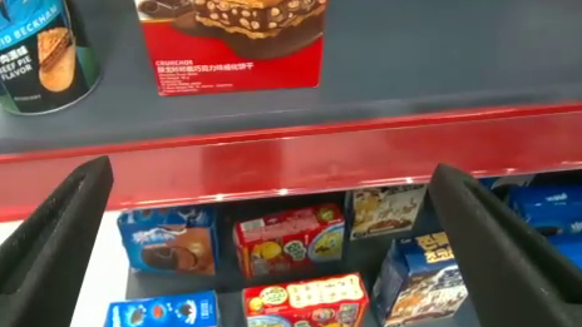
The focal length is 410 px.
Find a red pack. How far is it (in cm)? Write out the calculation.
Position in the image: (290, 238)
Endpoints: (238, 252), (343, 228)
Apparent size = √((343 − 238)² + (252 − 228)²) = 108 px
Actual size ≈ 14.8 cm
Depth = focal length × actual size / apparent size = 410 × 14.8 / 108 = 56.2 cm
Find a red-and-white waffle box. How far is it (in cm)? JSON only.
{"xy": [232, 24], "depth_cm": 21.0}
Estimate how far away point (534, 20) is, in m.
0.276
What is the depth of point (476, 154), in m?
0.235
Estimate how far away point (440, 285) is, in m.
0.460
